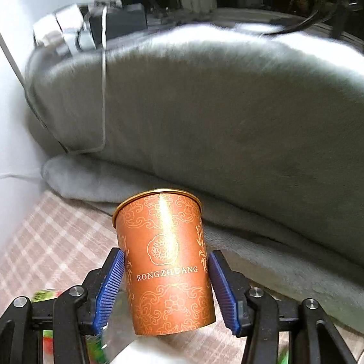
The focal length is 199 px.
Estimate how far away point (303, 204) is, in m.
0.113
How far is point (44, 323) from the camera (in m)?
0.060
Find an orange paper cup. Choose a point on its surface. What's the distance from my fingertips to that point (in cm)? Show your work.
Where the fingertips would meet: pixel (165, 258), depth ≈ 12.9 cm
Orange paper cup: pixel (166, 264), depth ≈ 10.1 cm
Ahead = object depth − fingertip depth = 10.1 − 12.9 = -2.8 cm
Right of the fingertips ≈ 0.0 cm
Down from the fingertips ≈ -0.5 cm
Distance = √(ahead² + right² + down²) = √((-2.8)² + 0.0² + (-0.5)²) = 2.8 cm
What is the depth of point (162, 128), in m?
0.147
